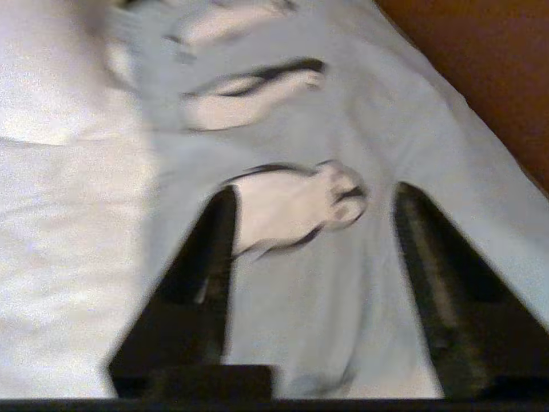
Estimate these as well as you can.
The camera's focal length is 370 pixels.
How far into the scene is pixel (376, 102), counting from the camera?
306 mm.
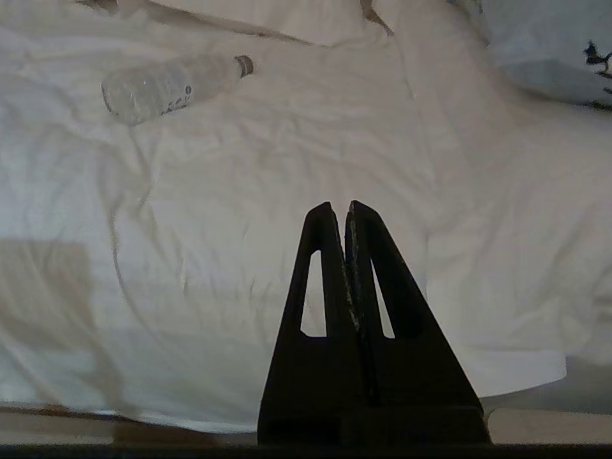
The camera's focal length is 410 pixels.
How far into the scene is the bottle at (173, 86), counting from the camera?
528 mm.
